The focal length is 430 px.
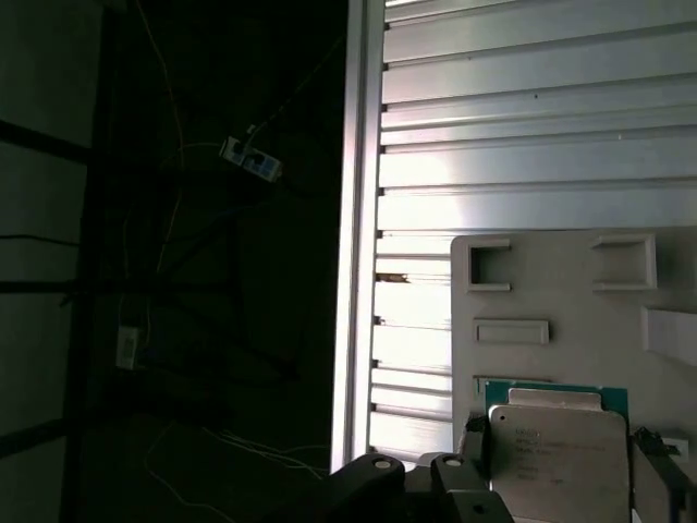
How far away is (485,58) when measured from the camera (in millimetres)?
353

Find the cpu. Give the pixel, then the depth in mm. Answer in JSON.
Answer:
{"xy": [558, 451], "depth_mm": 149}

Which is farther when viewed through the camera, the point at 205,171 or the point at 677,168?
the point at 205,171

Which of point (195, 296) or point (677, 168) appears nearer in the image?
point (677, 168)

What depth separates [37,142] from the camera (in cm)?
129.4

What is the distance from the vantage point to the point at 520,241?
13.10 inches

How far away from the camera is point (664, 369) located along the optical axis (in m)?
0.303

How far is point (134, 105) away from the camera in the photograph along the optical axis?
1468mm

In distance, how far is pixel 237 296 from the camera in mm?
1310

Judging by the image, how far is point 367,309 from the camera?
0.368m

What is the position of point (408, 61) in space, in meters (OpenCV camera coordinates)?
(0.054, -0.180, 0.372)

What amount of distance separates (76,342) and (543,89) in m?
1.639

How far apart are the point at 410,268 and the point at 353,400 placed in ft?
0.402

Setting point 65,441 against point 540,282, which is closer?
point 540,282

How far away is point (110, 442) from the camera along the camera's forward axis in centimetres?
143.6

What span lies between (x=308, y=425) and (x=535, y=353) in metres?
1.010

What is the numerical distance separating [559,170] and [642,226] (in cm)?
7.2

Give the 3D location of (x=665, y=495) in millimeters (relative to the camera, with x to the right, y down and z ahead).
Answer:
(88, 62, 118)
